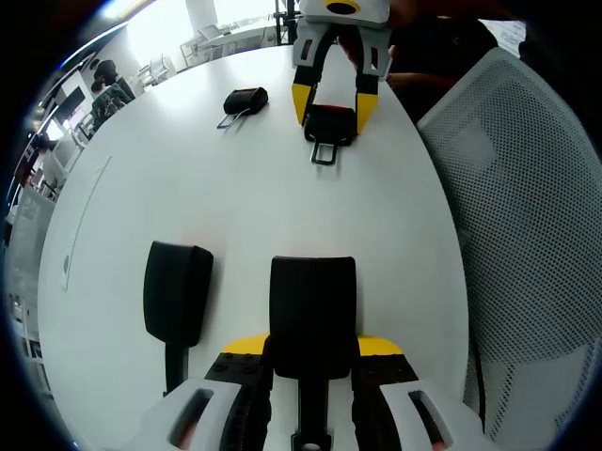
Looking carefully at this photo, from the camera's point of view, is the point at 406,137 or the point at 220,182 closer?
the point at 220,182

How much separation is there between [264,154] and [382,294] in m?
0.16

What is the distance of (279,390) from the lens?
0.11m

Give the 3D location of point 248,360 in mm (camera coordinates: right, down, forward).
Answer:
(-27, 52, 72)

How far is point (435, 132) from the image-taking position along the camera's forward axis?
18.2 centimetres

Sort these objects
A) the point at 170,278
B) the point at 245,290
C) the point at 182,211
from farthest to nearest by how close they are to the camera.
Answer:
the point at 182,211 → the point at 245,290 → the point at 170,278

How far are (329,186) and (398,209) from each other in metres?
0.06

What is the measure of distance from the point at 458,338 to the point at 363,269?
0.10 m

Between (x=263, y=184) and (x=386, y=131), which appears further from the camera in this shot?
(x=386, y=131)

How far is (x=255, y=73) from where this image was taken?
265 mm

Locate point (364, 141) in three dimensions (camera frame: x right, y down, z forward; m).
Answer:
(0.055, -0.103, 0.184)

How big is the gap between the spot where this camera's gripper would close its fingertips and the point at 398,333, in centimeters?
5.9

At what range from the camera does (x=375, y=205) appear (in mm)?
156

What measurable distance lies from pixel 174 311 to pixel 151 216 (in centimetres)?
11.8

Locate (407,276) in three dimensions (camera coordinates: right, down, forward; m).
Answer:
(0.072, 0.027, 0.135)

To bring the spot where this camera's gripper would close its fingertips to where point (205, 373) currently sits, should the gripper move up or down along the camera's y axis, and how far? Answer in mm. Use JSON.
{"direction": "down", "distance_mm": 42}

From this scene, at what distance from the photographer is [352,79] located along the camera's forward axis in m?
0.24

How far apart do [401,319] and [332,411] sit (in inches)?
3.27

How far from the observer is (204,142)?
192mm

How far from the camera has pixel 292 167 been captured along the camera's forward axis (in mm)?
171

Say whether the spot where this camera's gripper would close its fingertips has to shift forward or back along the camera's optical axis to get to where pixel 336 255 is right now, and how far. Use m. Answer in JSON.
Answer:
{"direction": "forward", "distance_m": 0.026}

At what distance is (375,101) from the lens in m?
0.15

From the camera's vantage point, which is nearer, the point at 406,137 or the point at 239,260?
the point at 239,260

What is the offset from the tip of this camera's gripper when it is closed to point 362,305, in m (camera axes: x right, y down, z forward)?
(0.032, -0.013, 0.013)

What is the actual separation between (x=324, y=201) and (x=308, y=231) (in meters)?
0.03

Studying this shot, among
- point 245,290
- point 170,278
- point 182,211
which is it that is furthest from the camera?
point 182,211

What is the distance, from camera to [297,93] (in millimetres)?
162
